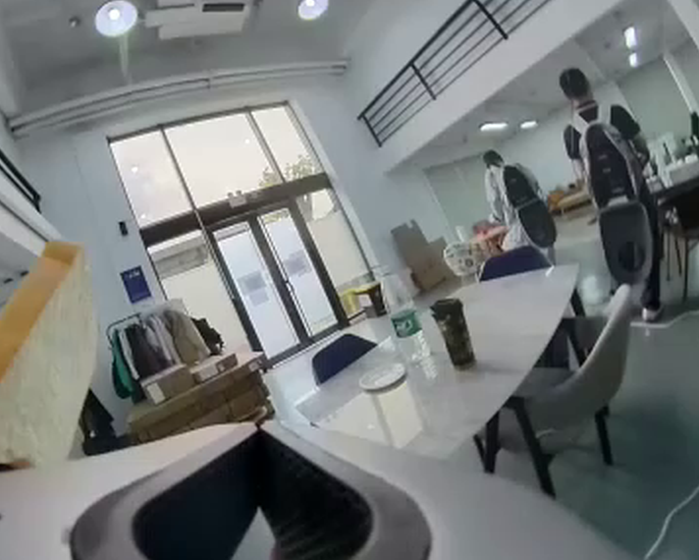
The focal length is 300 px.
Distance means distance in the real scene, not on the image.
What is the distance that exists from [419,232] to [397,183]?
1.152 metres

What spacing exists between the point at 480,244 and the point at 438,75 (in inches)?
123.42

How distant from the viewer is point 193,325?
10.477 ft

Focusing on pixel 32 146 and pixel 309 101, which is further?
pixel 309 101

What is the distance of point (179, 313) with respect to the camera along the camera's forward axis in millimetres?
3179

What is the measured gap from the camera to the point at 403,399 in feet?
2.594

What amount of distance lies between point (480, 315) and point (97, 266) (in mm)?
4139

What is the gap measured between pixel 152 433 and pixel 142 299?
1.912 metres

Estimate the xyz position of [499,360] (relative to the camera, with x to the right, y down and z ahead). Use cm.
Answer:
(41.4, 21.2, 80.4)

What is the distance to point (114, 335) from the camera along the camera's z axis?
267.7 cm

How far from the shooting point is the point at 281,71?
4742 millimetres

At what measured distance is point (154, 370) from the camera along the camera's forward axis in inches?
111.25

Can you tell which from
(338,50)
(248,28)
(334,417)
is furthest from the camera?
(338,50)

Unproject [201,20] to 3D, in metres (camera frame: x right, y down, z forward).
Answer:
(-1.855, -3.833, 3.119)

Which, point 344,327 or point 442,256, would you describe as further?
point 442,256

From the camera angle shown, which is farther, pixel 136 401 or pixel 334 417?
pixel 136 401

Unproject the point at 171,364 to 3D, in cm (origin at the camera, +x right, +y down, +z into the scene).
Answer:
(-200.1, 100.7, 292.7)

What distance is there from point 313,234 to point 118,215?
10.419 feet

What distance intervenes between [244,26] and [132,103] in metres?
2.634

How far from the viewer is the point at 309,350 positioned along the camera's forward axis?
4596 millimetres

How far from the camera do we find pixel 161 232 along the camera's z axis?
369.9 cm

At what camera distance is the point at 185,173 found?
13.380 ft

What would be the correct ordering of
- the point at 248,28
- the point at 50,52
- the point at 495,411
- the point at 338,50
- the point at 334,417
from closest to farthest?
the point at 495,411 < the point at 334,417 < the point at 50,52 < the point at 248,28 < the point at 338,50
